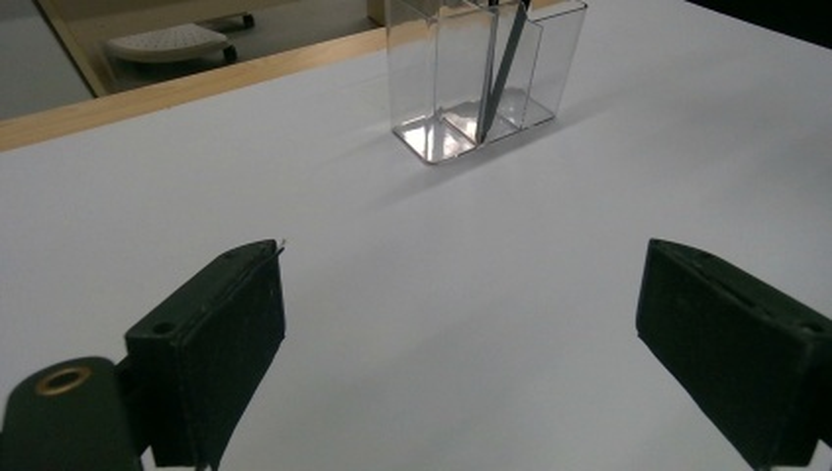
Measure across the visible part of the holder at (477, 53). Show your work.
Real size ~ 13.1 cm
Edges: (389, 81), (564, 81)
Size in the image = 564 - 389 = 175 px
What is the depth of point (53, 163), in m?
0.302
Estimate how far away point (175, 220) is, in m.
0.263
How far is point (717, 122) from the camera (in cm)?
34.1
